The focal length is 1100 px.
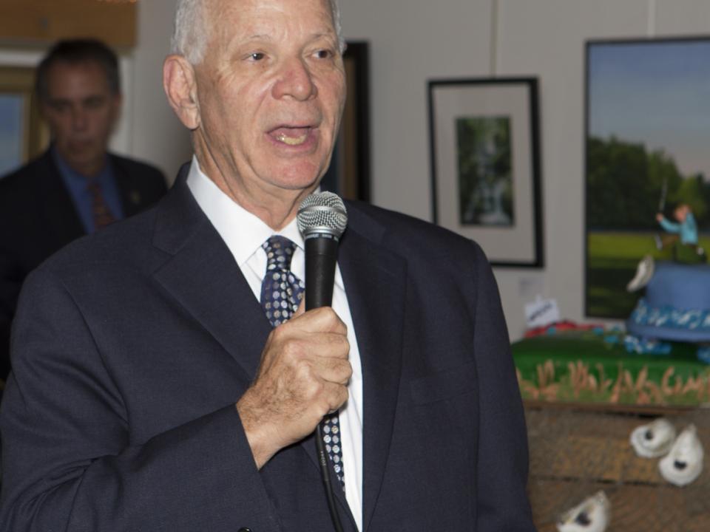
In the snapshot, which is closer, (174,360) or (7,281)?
(174,360)

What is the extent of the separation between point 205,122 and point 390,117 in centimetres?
287

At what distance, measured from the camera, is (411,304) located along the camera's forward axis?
177cm

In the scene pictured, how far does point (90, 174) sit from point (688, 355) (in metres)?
2.44

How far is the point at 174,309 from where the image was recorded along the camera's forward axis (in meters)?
1.59

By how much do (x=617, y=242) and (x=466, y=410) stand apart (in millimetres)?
2497

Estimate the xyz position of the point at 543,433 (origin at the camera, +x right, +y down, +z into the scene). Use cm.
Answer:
(42, 37, 246)

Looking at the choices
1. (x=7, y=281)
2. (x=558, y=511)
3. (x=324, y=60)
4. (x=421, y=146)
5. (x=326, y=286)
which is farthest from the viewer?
(x=421, y=146)

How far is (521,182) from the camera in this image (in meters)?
4.23

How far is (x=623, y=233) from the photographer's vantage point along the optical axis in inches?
159

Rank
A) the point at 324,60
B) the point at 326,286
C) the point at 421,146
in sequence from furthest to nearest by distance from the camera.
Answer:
the point at 421,146 → the point at 324,60 → the point at 326,286

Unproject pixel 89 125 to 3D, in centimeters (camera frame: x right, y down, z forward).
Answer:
(-99, -53, 413)

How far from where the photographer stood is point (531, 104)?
13.7 ft

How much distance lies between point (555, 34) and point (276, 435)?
306cm

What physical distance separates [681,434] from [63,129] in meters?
2.66

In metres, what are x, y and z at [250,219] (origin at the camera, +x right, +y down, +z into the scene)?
(-0.16, -0.07, 1.68)

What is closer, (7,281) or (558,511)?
(558,511)

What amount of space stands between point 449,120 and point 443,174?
21cm

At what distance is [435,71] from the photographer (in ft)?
14.5

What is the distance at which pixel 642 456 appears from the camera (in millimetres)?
2391

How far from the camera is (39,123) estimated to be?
16.9ft

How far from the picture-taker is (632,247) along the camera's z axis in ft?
13.2

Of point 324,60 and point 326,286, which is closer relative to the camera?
point 326,286
